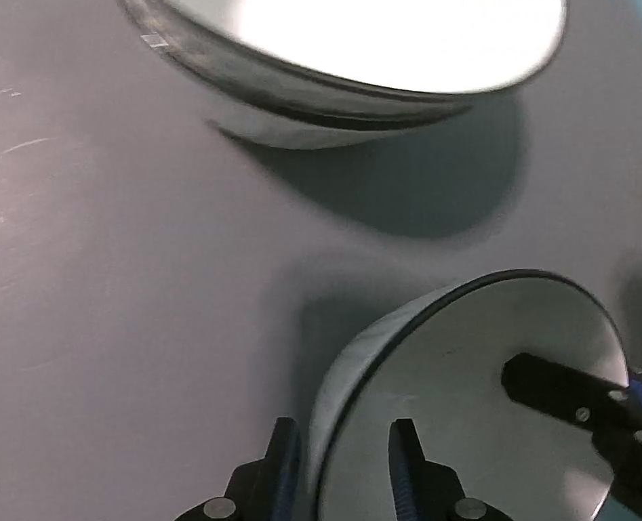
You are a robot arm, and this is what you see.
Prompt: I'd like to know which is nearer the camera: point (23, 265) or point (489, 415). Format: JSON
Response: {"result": "point (23, 265)"}

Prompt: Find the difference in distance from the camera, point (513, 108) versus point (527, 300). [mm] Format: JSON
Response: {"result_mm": 37}

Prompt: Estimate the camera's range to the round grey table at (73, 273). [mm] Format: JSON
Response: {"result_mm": 119}

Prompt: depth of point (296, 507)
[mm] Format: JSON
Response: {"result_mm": 132}

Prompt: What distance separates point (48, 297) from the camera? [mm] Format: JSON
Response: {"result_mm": 116}

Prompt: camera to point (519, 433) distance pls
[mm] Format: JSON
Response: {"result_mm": 135}

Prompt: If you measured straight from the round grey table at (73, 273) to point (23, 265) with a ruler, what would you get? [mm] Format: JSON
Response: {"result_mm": 20}

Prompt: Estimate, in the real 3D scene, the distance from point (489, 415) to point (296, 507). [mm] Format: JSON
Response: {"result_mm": 79}

